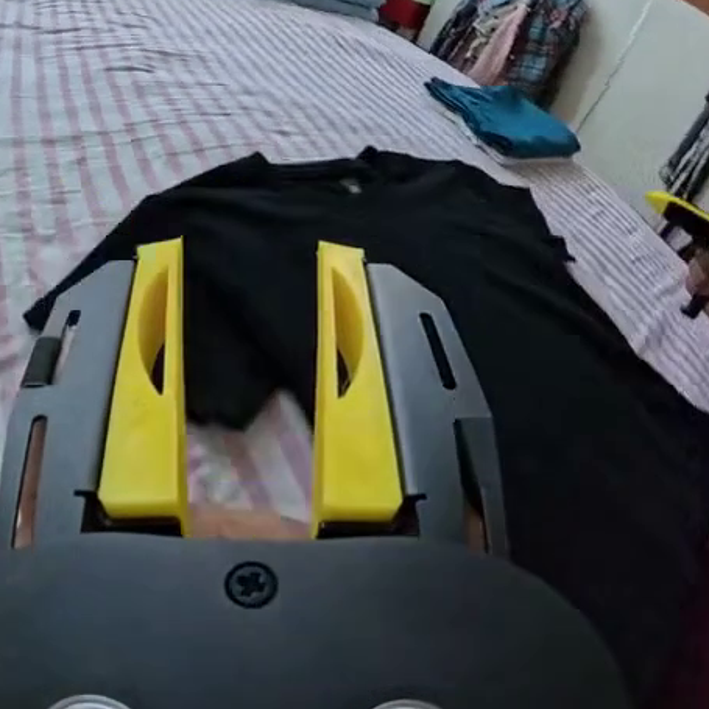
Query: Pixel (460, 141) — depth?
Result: The camera is 929 mm from pixel (460, 141).
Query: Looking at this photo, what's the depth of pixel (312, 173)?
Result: That's 587 mm.
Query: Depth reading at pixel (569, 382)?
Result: About 539 mm.
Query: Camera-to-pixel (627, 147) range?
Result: The depth is 1633 mm.
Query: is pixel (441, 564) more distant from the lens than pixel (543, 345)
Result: No.
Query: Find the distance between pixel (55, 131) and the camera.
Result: Roughly 436 mm from the viewpoint.
